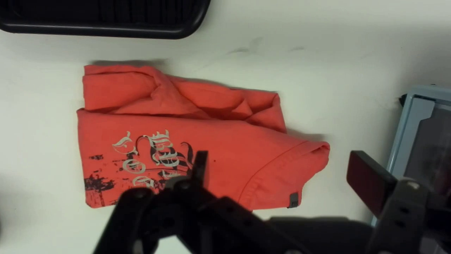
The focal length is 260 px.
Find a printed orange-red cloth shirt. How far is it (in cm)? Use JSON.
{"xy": [155, 116], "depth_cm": 30.3}
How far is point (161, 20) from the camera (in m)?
0.297
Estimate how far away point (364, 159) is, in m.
0.141
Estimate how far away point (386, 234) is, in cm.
7.8
